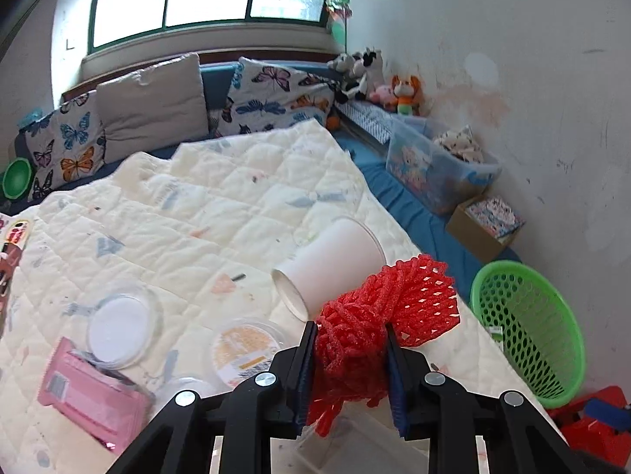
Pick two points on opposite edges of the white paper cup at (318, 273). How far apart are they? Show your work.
Physical size: about 10.4 cm
Edges: (283, 301), (372, 234)
Apparent size = sqrt((372 - 283)^2 + (301 - 234)^2) = 111 px
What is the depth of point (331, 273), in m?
0.213
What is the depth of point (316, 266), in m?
0.211
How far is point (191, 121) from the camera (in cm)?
105.1
